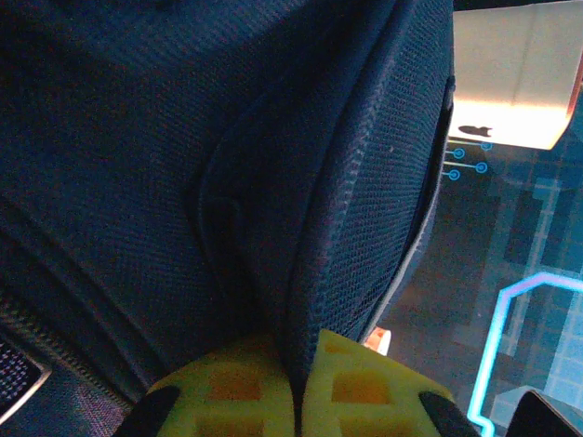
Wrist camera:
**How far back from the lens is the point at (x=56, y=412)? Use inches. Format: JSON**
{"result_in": 4}

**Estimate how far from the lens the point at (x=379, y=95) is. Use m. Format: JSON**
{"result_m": 0.08}

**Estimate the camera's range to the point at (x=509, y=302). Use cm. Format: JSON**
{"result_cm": 60}

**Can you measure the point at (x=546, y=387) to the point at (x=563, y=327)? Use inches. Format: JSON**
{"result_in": 4}

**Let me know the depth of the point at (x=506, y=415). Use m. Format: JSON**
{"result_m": 0.61}

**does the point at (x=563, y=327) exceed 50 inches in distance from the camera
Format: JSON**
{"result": false}

